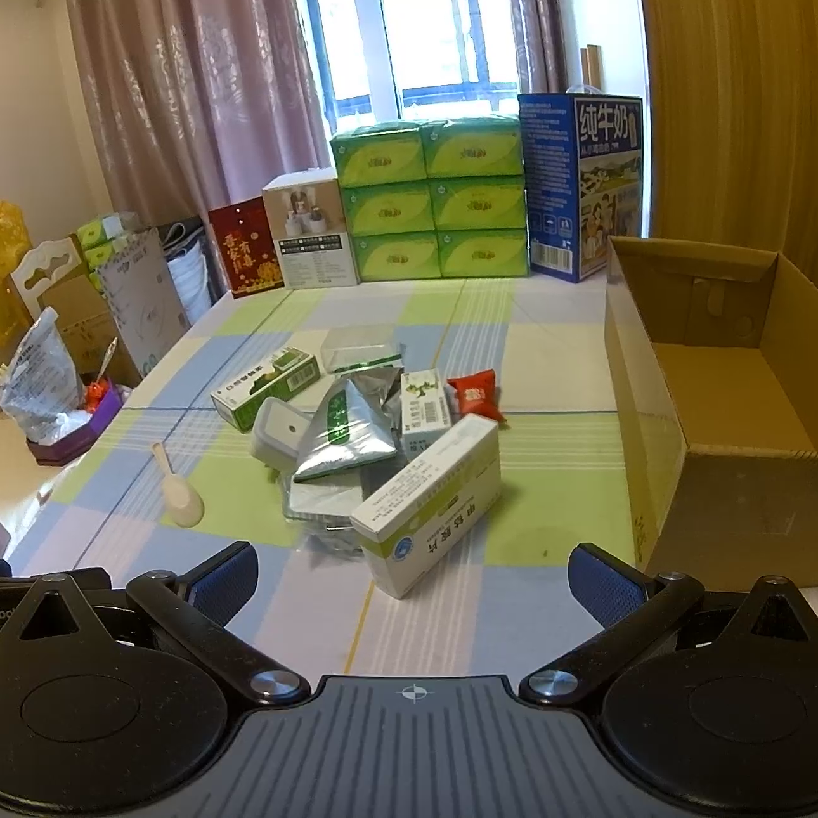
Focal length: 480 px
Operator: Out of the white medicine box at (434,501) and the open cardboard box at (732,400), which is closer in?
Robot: The white medicine box
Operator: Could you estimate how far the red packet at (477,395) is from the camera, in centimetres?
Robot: 43.9 centimetres
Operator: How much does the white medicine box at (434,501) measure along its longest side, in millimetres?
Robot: 126 millimetres
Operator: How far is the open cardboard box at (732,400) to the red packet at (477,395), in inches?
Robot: 10.6 inches
